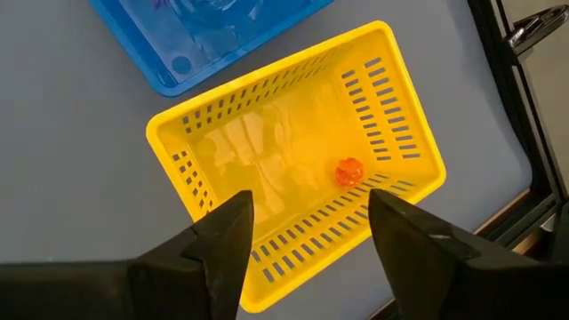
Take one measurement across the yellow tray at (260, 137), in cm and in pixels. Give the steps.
True size ≈ 11.4 cm
Edges: (260, 69), (358, 242)
Size in the image = √((358 − 260)² + (242 − 69)²) = 199 px
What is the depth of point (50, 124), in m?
0.169
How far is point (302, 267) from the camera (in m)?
0.168
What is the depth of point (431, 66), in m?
0.256
